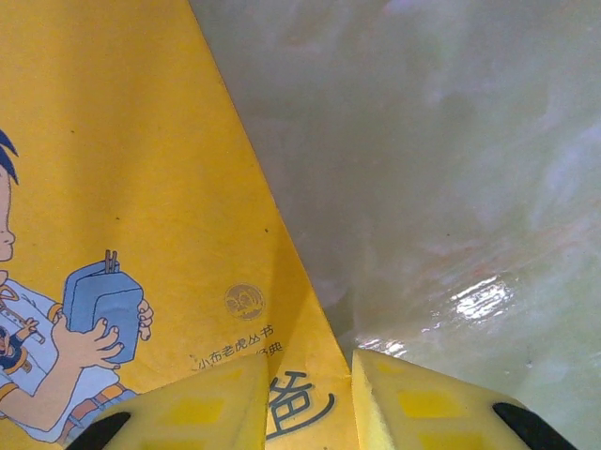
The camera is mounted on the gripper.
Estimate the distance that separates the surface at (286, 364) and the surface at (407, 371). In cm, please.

Just about 3.5 centimetres.

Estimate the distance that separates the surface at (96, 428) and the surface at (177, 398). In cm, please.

Just about 1.4 centimetres.

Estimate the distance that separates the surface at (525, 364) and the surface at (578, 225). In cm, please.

Just about 4.1 centimetres.

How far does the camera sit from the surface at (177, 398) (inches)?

Close to 2.7 inches.

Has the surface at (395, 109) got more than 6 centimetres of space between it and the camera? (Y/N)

Y

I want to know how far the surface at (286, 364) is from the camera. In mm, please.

The camera is 98 millimetres from the surface at (286, 364).

